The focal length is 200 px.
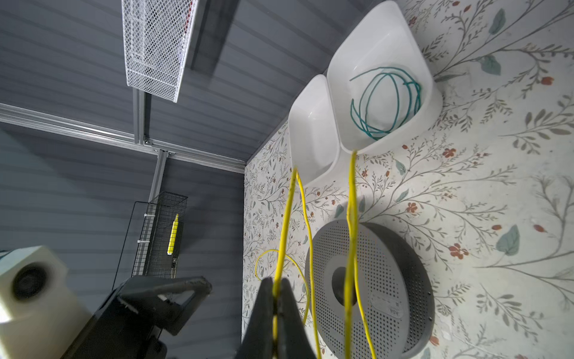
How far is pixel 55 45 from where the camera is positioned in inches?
19.70

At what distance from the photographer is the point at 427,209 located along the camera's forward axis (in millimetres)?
300

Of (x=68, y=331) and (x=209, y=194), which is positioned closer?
(x=68, y=331)

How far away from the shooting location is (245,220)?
35.17 inches

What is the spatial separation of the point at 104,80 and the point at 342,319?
2.714 ft

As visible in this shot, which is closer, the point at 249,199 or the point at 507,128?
the point at 507,128

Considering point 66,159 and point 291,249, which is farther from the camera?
point 66,159

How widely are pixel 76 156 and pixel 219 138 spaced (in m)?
0.504

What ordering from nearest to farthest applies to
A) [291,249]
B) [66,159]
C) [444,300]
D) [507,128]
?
[507,128], [444,300], [291,249], [66,159]

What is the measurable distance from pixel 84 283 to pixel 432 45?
1.036 meters

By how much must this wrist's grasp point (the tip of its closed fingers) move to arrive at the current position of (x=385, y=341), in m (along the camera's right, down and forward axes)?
(0.141, 0.148, 0.162)

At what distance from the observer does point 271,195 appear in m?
0.726

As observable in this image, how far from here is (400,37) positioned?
0.382m

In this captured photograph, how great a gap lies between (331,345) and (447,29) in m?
0.505

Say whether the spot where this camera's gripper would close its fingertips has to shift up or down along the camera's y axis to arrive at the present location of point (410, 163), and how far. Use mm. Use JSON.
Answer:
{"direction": "up", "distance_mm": 69}

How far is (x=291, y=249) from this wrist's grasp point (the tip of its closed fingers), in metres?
0.503

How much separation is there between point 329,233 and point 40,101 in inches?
37.82

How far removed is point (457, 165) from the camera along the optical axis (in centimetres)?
27.8

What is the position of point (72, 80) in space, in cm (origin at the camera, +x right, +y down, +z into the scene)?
(-59.9, -26.1, 58.8)

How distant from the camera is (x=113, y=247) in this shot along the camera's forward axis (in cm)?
68.7

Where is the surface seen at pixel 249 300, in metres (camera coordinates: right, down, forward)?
(-0.099, 0.427, 0.733)

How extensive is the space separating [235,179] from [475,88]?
90.5cm

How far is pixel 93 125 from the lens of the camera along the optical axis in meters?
0.757

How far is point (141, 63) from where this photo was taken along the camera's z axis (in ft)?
1.379

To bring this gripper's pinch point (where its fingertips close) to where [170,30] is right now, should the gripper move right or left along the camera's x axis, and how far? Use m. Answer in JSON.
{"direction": "left", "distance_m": 0.194}

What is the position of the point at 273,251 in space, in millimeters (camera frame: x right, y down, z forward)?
(-11, 232, 653)

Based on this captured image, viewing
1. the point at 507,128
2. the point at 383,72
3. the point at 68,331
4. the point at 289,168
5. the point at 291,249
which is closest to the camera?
the point at 68,331
